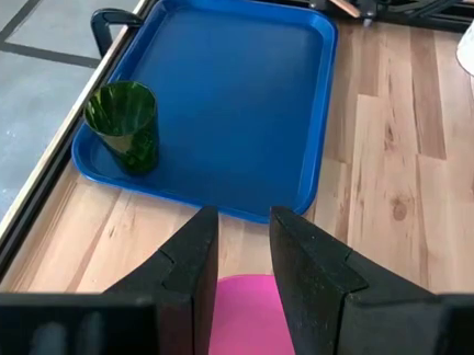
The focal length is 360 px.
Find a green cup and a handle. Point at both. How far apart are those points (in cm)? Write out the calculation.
Green cup: at (121, 106), depth ~ 47.1 cm
Handle: at (106, 16), depth ~ 65.6 cm
Offset across the image ~ 21.0 cm
Depth offset = 65.6 - 47.1 = 18.5 cm
Total distance = sqrt(offset across the image**2 + depth offset**2) = sqrt(21.0**2 + 18.5**2) = 28.0 cm
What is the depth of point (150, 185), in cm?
50.5
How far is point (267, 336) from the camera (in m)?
0.388
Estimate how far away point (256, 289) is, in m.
0.396
